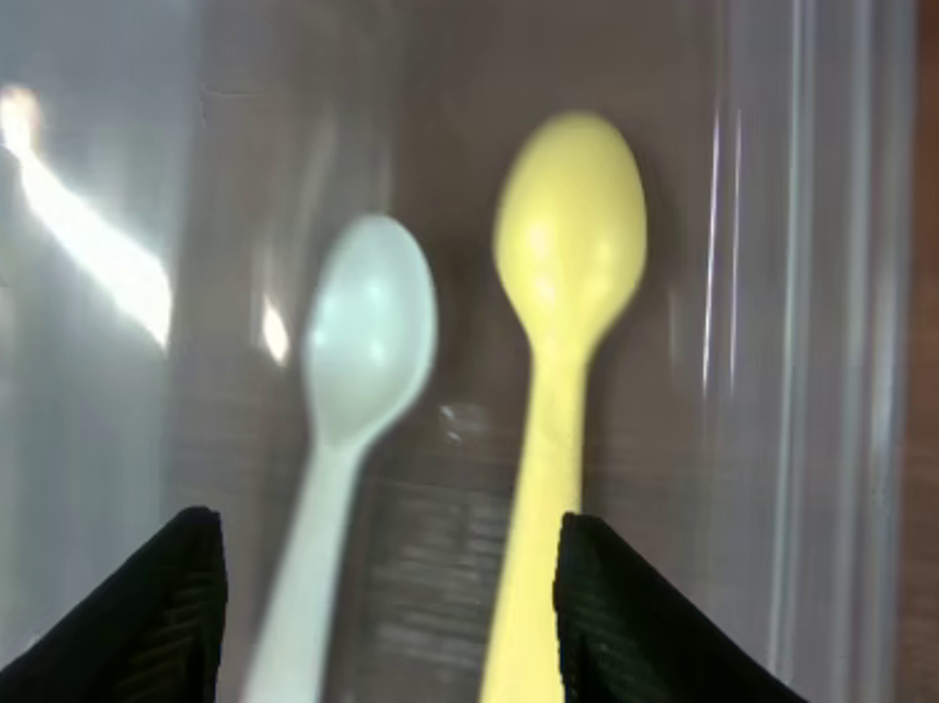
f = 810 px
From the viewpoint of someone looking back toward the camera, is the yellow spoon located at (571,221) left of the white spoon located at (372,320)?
yes

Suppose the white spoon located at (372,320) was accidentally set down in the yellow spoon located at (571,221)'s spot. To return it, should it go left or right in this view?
left

